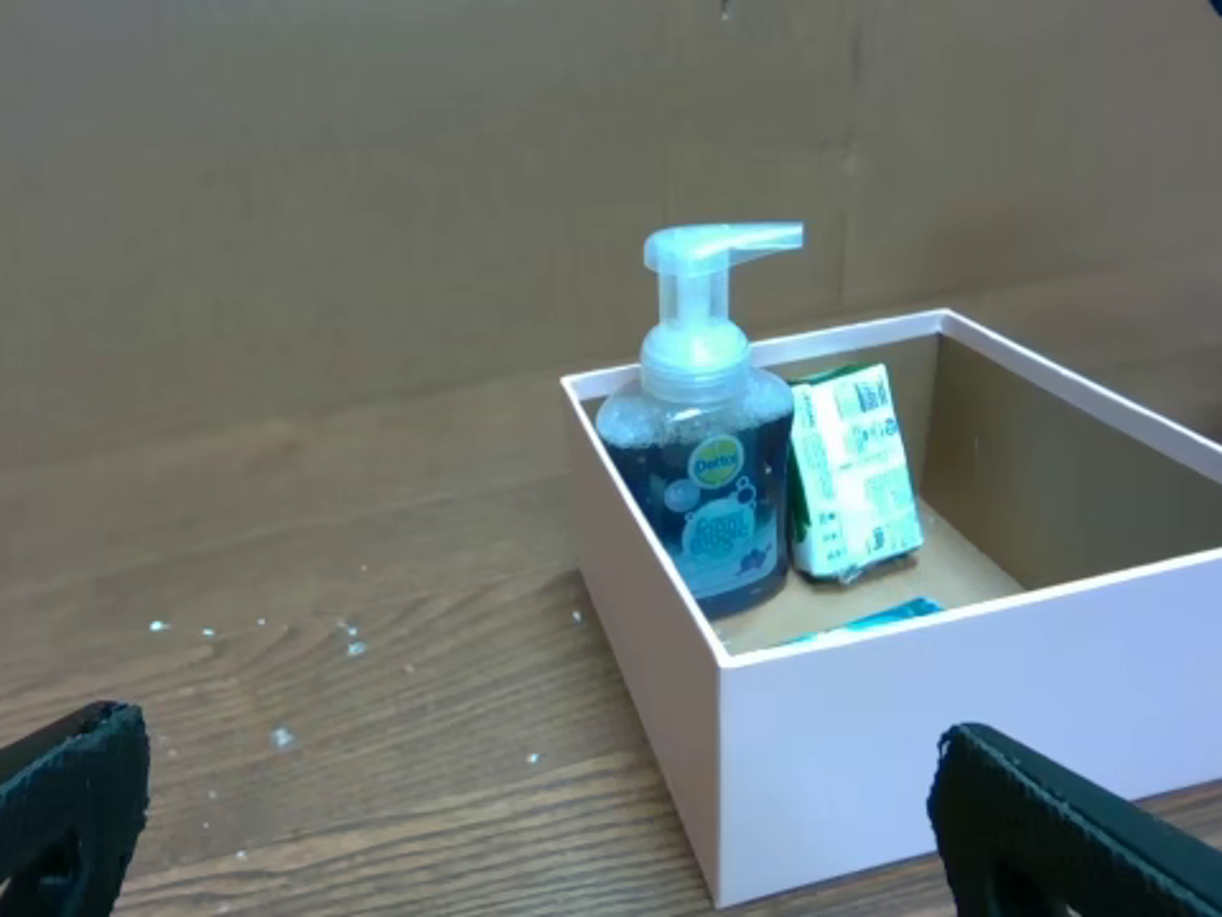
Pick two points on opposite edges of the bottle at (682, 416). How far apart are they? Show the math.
Actual size: about 7.5 cm
Edges: (599, 413), (790, 422)
Size in pixels = sqrt((790 - 599)^2 + (422 - 413)^2) = 191 px
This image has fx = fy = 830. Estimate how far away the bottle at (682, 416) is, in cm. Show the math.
Depth = focal length * actual size / size in pixels = 830 * 7.5 / 191 = 32.6 cm
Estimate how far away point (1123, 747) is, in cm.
24.8
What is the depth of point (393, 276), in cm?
58.1
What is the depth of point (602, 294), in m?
0.619
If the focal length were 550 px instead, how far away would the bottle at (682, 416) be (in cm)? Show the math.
Depth = focal length * actual size / size in pixels = 550 * 7.5 / 191 = 21.6 cm
